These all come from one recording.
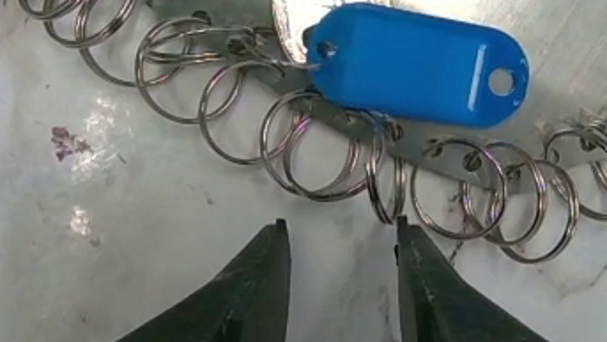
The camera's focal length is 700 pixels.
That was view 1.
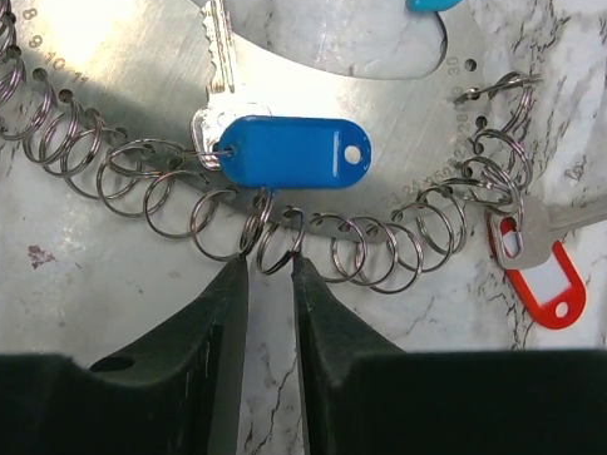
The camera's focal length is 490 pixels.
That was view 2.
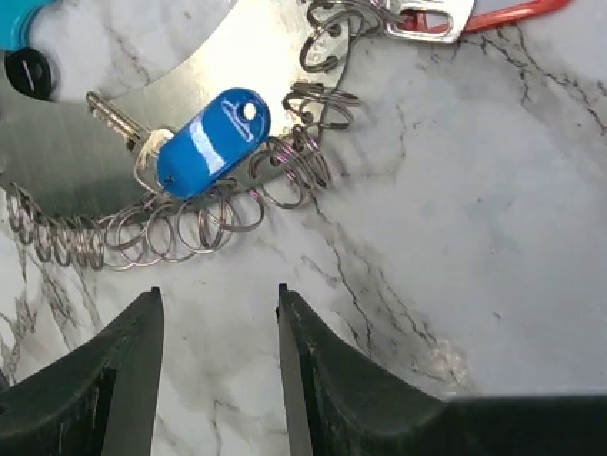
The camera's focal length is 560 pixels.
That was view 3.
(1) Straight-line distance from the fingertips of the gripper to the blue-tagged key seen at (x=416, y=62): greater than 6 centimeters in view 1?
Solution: No
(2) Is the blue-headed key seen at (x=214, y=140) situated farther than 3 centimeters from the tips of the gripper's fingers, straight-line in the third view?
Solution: Yes
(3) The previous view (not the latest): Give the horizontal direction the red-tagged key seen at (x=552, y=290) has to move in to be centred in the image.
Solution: Left
